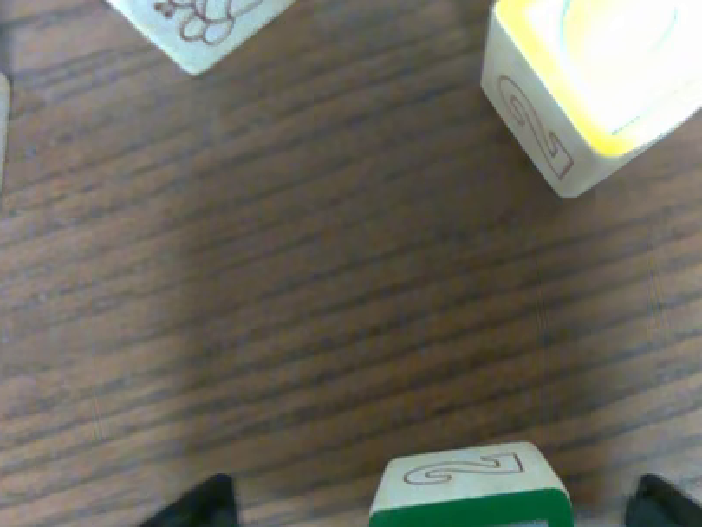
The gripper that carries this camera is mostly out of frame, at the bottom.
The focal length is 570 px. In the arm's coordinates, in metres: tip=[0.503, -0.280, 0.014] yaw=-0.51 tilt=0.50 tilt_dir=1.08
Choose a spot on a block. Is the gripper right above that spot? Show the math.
Block: at (472, 522)
Spot straight below the gripper: (423, 509)
Gap right in the image ≈ 0.008 m
Gap up in the image ≈ 0.002 m
Image right, in the arm's axes = (cos(yaw), sin(yaw)) = (cos(-0.51), sin(-0.51)) = (0.873, -0.488)
Image up, in the arm's axes = (-sin(yaw), cos(yaw)) = (0.488, 0.873)
Move = gap right × image right + gap up × image up = 0.008 × (0.873, -0.488) + 0.002 × (0.488, 0.873) = (0.008, -0.002) m
Target = tip + move = (0.503, -0.280) + (0.008, -0.002) = (0.511, -0.282) m
Distance to move = √(0.008² + (-0.002)²) = 0.008 m
Lined up (within 0.02 m)? 0.008 < 0.02, so yes
